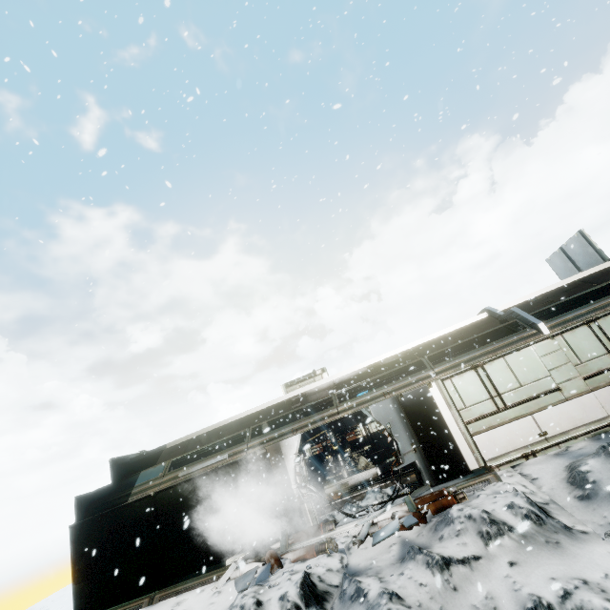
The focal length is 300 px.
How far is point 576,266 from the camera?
16.9 metres

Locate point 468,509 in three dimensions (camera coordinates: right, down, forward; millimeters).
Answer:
(3396, 4247, 6336)

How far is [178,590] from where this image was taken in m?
9.14

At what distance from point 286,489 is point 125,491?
6.88m

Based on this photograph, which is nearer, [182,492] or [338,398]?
[182,492]

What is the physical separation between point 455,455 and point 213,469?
314 inches

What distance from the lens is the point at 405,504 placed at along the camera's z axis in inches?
330

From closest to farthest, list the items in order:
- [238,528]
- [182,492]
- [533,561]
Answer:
[533,561] < [238,528] < [182,492]

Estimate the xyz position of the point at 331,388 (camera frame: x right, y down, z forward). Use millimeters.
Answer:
(1115, 3546, 12969)

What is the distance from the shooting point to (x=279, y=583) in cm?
668

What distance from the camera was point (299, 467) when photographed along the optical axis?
10148 millimetres

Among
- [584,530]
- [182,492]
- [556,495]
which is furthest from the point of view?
[182,492]

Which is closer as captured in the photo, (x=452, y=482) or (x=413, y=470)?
(x=452, y=482)

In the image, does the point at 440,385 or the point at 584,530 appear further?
the point at 440,385

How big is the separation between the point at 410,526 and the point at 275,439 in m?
5.12

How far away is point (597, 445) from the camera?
312 inches

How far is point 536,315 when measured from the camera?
14750 millimetres

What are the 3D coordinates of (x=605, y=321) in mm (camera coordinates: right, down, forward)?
(9182, 509, 9312)

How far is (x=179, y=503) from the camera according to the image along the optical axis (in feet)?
34.8

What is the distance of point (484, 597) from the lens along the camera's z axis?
15.9ft

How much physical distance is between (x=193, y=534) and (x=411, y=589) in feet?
25.8

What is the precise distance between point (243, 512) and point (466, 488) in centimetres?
690

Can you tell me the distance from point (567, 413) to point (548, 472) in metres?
2.12
